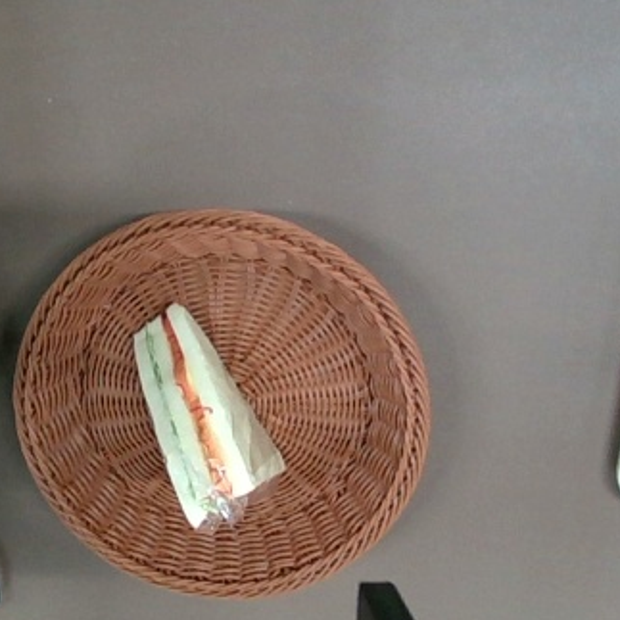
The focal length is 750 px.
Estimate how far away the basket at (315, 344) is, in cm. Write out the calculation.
Actual span: about 29.1 cm
Opposite edges: (14, 404), (429, 404)
Span in pixels = 429 - 14 = 415 px
Distance from the camera = focal length * actual span / span in pixels = 750 * 29.1 / 415 = 52.6 cm
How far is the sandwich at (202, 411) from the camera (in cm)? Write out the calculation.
Actual span: about 6.3 cm
Opposite edges: (158, 440), (237, 390)
Span in pixels = sqrt((237 - 158)^2 + (440 - 390)^2) = 93 px
Distance from the camera = focal length * actual span / span in pixels = 750 * 6.3 / 93 = 50.8 cm
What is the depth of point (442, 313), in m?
0.54
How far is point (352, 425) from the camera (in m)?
0.56
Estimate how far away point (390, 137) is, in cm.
50.6
